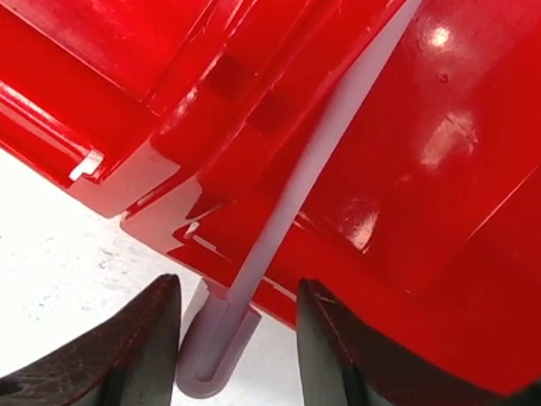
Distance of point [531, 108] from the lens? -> In camera coordinates, point [531, 108] has a depth of 18cm.
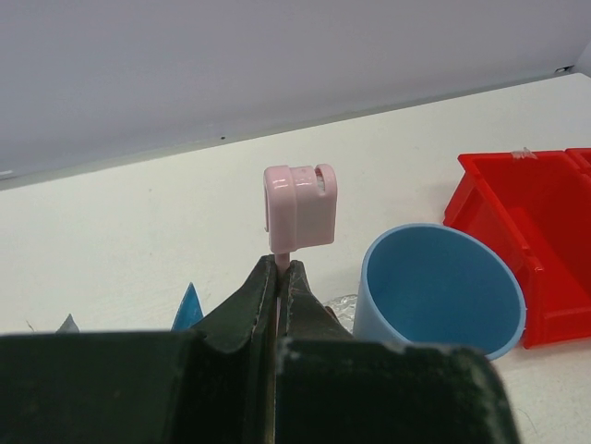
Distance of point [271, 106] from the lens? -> In camera coordinates, point [271, 106] has a depth of 52cm.
